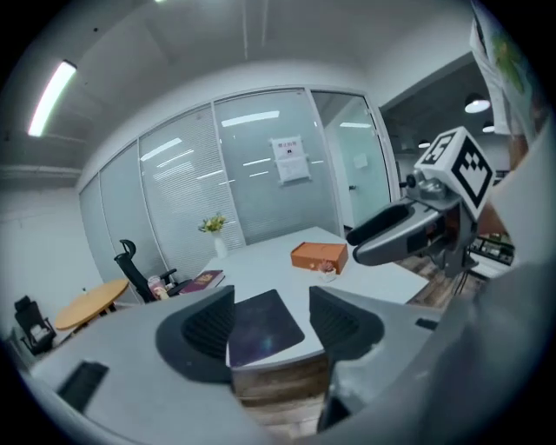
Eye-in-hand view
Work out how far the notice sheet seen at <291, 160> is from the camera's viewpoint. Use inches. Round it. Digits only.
51
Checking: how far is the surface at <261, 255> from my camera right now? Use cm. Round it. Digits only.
88
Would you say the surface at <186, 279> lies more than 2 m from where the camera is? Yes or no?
no
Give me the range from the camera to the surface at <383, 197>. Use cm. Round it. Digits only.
164
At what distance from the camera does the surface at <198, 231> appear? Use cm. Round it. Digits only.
132
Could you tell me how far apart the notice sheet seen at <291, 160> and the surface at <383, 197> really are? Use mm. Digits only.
1522
